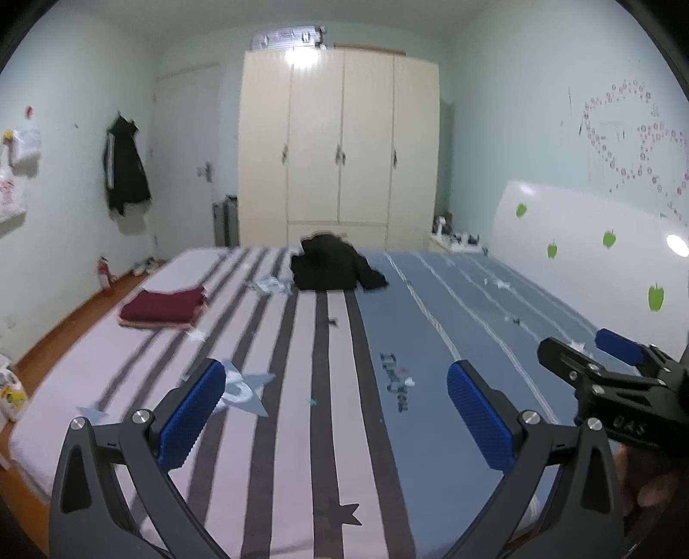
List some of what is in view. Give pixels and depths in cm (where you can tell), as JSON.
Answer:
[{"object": "crumpled black garment", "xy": [334, 265], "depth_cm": 100.1}, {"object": "cream wardrobe", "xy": [339, 145], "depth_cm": 179.5}, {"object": "red extinguisher", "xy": [105, 274]}, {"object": "striped bed", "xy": [301, 387], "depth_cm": 53.8}, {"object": "white headboard", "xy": [581, 241]}, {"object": "folded maroon garment", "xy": [163, 306], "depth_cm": 70.2}]

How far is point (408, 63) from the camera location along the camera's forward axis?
155.4 centimetres

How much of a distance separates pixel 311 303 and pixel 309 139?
1430 mm

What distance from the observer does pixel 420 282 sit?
109.3cm

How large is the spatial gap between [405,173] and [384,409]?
1.864 m

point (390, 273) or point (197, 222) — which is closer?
point (390, 273)

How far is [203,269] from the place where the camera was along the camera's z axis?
1.139 m

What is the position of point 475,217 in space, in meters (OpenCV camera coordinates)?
(1.142, -0.535, 1.932)

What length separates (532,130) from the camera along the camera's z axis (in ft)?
3.539

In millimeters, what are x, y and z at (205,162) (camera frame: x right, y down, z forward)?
(-1293, -1179, 2181)

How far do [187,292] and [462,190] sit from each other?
2.283 m

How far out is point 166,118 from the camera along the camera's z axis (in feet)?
6.327

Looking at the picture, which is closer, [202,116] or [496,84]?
[496,84]

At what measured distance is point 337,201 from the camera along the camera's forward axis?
195.3 centimetres

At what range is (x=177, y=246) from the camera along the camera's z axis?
2442 mm

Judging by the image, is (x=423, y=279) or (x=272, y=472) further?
(x=423, y=279)

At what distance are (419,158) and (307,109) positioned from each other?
0.947 metres

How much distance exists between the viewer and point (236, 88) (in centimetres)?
193.2
